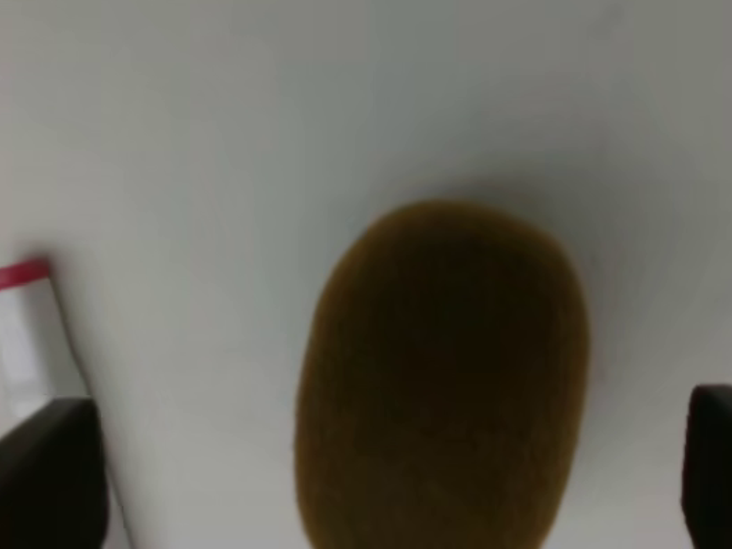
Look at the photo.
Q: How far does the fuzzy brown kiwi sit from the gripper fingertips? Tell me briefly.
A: Roughly 0.062 m.
